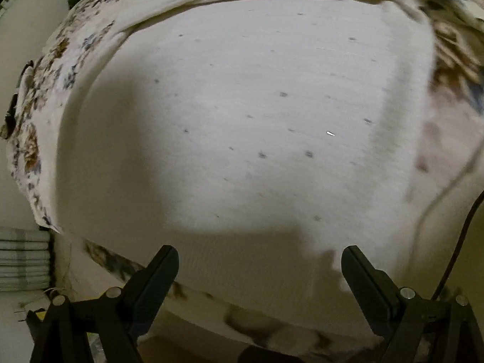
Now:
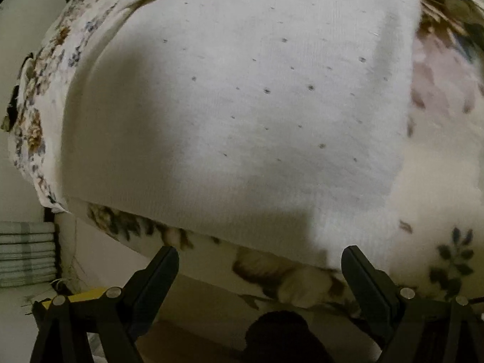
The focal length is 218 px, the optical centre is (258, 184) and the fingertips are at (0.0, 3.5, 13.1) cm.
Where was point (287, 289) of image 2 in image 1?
[276, 341]
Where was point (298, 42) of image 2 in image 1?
[299, 98]
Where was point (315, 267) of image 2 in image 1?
[302, 327]
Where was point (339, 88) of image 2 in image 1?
[339, 156]
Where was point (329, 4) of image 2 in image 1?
[335, 48]
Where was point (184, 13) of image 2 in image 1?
[178, 48]
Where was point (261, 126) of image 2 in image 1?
[256, 193]
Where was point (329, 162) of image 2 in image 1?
[324, 237]
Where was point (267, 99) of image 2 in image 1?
[263, 165]
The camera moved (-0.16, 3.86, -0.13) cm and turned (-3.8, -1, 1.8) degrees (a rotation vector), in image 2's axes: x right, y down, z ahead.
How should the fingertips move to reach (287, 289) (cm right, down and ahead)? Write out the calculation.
In image 1: (276, 341)
Lens distortion: too large to triangulate
Depth by eye ≈ 15.8 cm
Right of the camera ≈ 2.4 cm
Down from the camera ≈ 8.3 cm
From the fingertips = (right, down, depth) - fingertips = (2.4, 8.3, 15.8) - (0.0, 3.5, 13.1) = (2.4, 4.8, 2.7) cm
If I closed now, would that point be between the fingertips? no
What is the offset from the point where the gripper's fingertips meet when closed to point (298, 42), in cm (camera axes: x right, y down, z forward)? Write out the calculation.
In image 1: (299, 98)
Lens distortion: too large to triangulate
Depth by eye ≈ 14.3 cm
Right of the camera ≈ 3.2 cm
Down from the camera ≈ -11.2 cm
From the fingertips = (right, down, depth) - fingertips = (3.2, -11.2, 14.3) - (0.0, 3.5, 13.1) = (3.2, -14.7, 1.2) cm
If I closed now, would that point be between the fingertips? no
